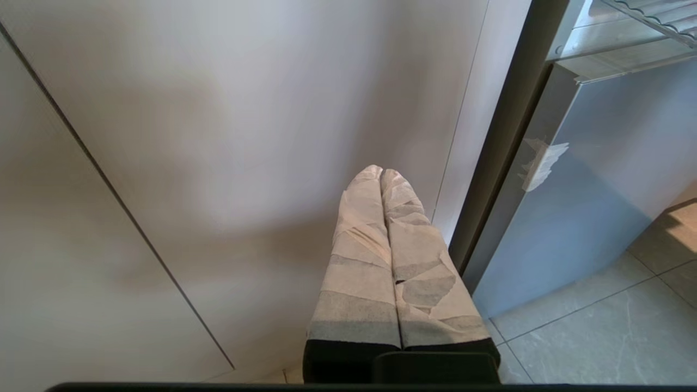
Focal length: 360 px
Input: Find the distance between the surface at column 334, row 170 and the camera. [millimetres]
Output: Approximately 503 millimetres
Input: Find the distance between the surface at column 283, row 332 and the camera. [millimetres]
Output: Approximately 816 millimetres
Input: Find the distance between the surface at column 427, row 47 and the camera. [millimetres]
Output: Approximately 420 millimetres
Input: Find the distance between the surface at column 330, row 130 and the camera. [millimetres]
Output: Approximately 451 millimetres
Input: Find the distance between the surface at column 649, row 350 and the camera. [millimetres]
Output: Approximately 1026 millimetres
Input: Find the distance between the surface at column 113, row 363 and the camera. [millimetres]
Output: Approximately 633 millimetres
